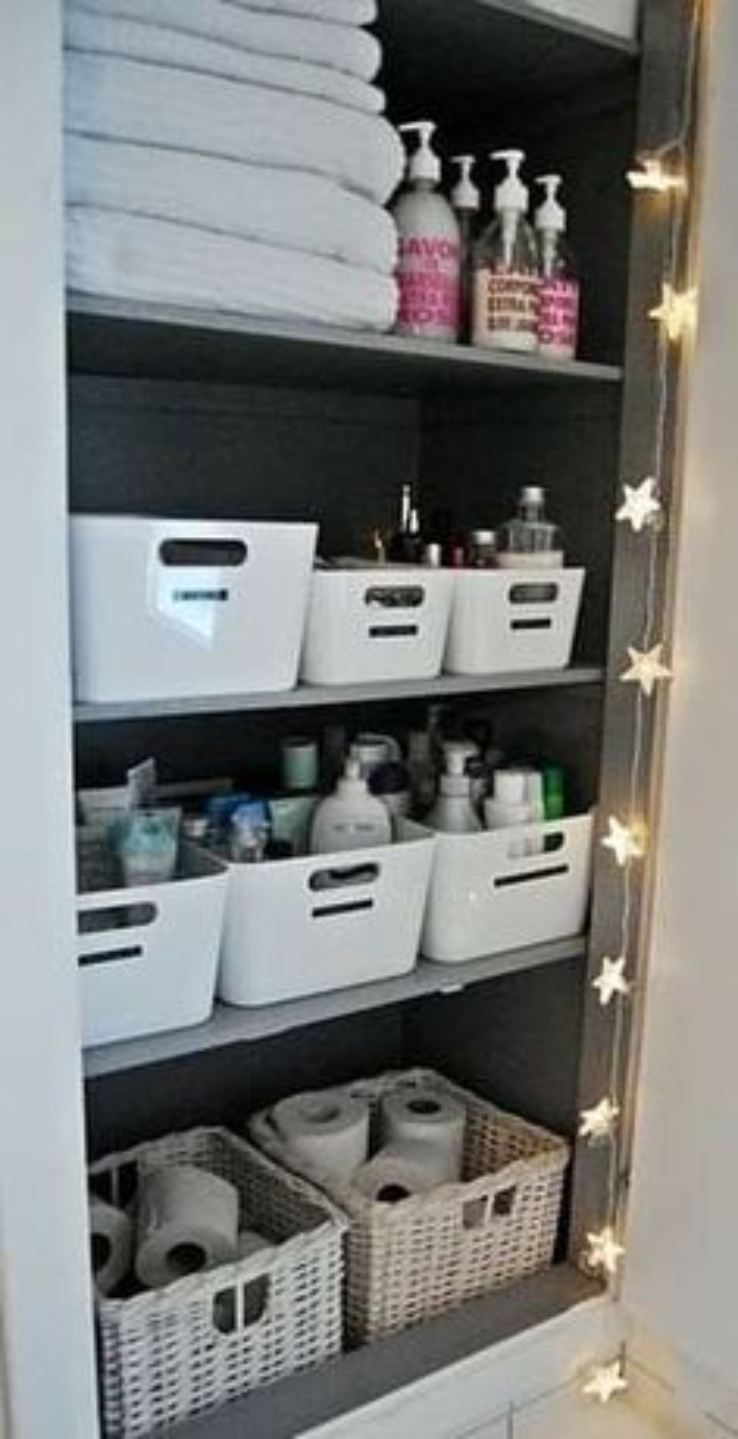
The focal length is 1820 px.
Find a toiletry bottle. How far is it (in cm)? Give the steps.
Pixel: (426, 248)
Endpoints: (420, 120), (433, 339)
Size in pixels = sqrt((433 - 420)**2 + (339 - 120)**2) = 219 px
Actual size ~ 21.5 cm
Distance from the camera = focal length * actual size / size in pixels = 1820 * 21.5 / 219 = 178.7 cm
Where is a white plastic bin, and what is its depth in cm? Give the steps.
Pixel: (186, 605)
Endpoints: (73, 614), (308, 592)
Size in pixels = sqrt((308 - 73)**2 + (614 - 592)**2) = 236 px
Actual size ~ 21.6 cm
Distance from the camera = focal length * actual size / size in pixels = 1820 * 21.6 / 236 = 166.6 cm
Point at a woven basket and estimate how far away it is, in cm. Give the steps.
Pixel: (445, 1218)
Endpoints: (348, 1268), (567, 1149)
Size in pixels = sqrt((567 - 348)**2 + (1268 - 1149)**2) = 249 px
Actual size ~ 27.6 cm
Distance from the camera = focal length * actual size / size in pixels = 1820 * 27.6 / 249 = 201.7 cm
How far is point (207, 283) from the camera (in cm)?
160.9
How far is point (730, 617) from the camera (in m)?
1.859
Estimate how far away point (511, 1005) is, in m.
2.197
